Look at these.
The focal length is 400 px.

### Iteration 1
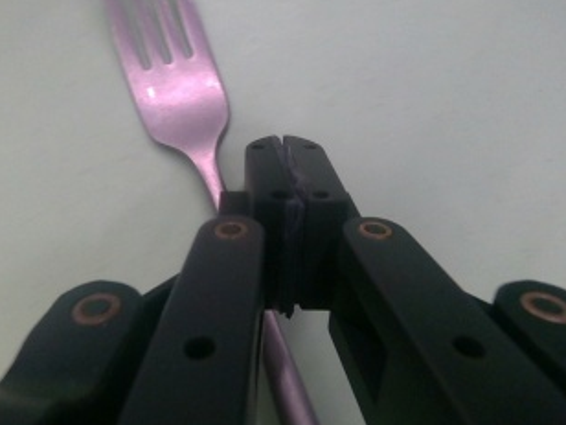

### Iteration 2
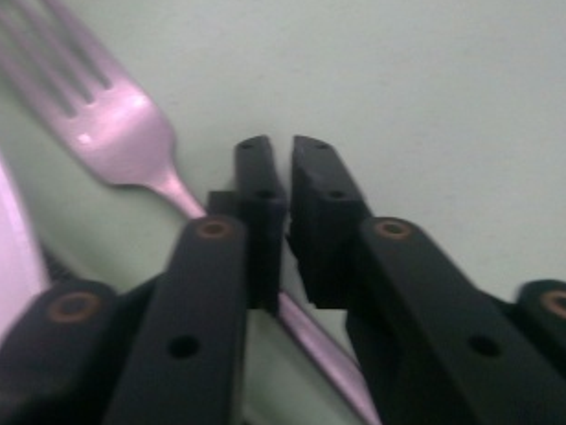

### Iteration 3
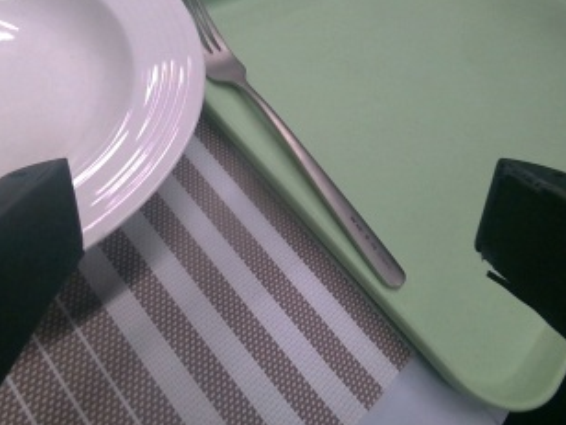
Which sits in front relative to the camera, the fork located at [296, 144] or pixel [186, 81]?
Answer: pixel [186, 81]
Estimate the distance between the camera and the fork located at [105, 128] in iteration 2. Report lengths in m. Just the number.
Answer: 0.101
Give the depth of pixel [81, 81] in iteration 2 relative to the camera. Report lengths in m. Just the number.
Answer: 0.101
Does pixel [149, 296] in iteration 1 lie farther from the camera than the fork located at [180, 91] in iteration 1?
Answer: no
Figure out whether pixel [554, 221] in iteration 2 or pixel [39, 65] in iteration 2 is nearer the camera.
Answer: pixel [39, 65] in iteration 2
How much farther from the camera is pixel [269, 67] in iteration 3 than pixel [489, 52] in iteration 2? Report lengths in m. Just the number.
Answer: 0.096
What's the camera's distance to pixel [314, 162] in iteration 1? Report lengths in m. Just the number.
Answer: 0.097
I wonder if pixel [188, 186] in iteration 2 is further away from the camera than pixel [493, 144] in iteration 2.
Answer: no
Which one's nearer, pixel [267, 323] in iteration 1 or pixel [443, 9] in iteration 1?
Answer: pixel [267, 323] in iteration 1
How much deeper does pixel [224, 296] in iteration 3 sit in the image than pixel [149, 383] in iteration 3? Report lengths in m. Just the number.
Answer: 0.023
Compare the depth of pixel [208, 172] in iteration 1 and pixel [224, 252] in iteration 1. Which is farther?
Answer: pixel [208, 172] in iteration 1
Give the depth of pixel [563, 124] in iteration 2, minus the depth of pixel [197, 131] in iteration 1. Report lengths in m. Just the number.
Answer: 0.036
